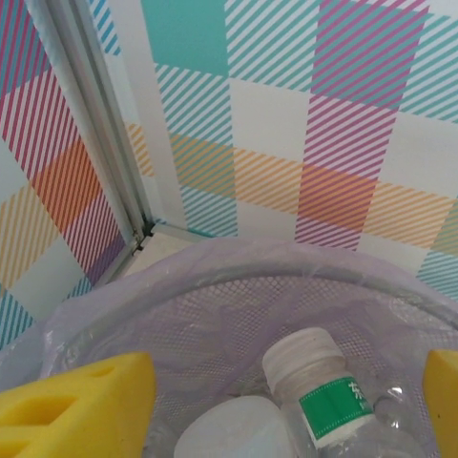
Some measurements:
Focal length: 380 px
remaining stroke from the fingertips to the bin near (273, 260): 4 in
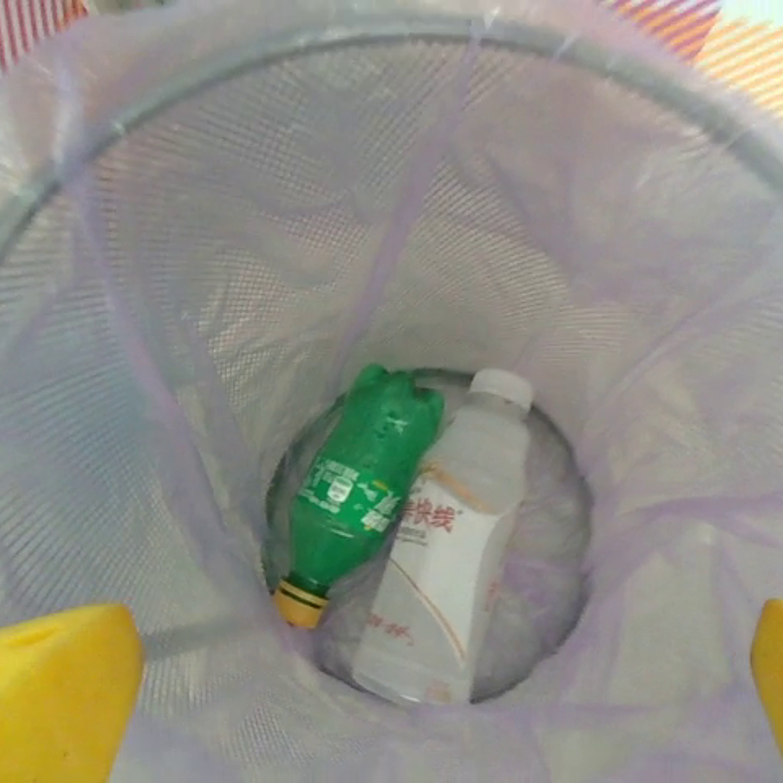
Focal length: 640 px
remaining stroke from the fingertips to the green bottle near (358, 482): 10 in
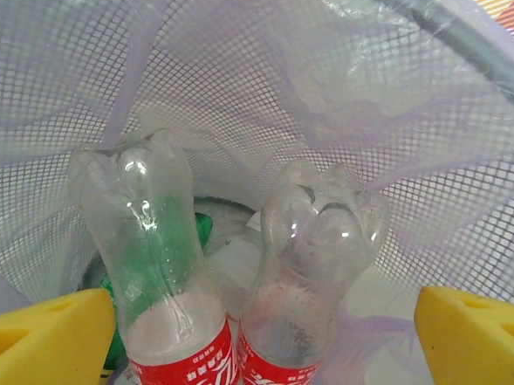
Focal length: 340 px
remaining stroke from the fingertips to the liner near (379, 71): 2 in
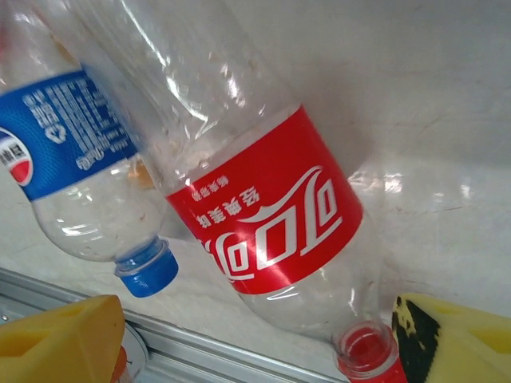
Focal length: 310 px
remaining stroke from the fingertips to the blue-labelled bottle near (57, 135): 2 in
